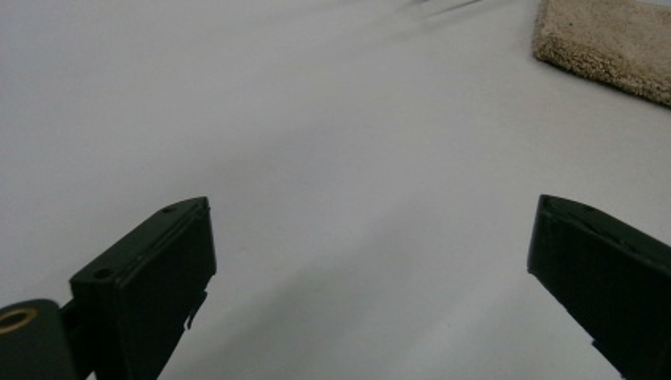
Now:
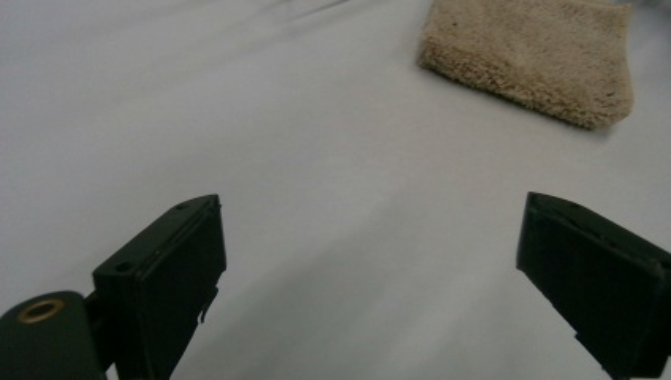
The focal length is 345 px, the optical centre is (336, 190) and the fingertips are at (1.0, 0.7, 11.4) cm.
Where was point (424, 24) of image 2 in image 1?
[541, 23]
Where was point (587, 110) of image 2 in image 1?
out of view
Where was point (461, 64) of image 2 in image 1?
[578, 55]
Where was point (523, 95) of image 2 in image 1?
[634, 83]
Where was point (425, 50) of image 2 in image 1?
[545, 43]
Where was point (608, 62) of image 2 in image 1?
out of view
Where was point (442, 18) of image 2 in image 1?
[558, 18]
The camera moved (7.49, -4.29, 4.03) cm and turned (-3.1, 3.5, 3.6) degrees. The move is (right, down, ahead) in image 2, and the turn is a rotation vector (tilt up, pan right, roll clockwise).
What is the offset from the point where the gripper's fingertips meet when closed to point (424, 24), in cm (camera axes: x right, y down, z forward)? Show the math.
Match in image 1: (541, 23)
Lens distortion: small
With the camera's turn undone = (541, 23) rotated by (3.1, -3.5, -3.6) degrees = (508, -7)
Shift in x = 508 − 424 = 84 px
Pixels from centre = 508 − 336 = 172 px
Depth = (focal length × move right − pixels from centre × move ahead) / shift = (345 × 7.49 − 172 × 4.03) / 84 = (2584.05 − 693.16) / 84 = 1890.89 / 84 = 22.5 cm
Right of the camera = (x − centre x) × depth / focal length = (424 − 336) × 22.5 / 345 = 5.7 cm
Down from the camera = (y − centre y) × depth / focal length = (24 − 190) × 22.5 / 345 = -10.8 cm
Offset = (right, down, depth) − fingertips = (5.7, -10.8, 22.5) − (1.0, 0.7, 11.4) = (4.7, -11.5, 11.1) cm
Would the fingertips close on that exact spot? no
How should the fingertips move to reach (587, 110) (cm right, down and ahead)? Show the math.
Match in image 1: out of view, so can't triangulate
Depth by eye ≈ 19.8 cm
Right of the camera ≈ 14.6 cm
Down from the camera ≈ -4.7 cm
Offset = (right, down, depth) − fingertips = (14.6, -4.7, 19.8) − (1.0, 0.7, 11.4) = (13.6, -5.4, 8.4) cm
Would the fingertips close on that exact spot? no
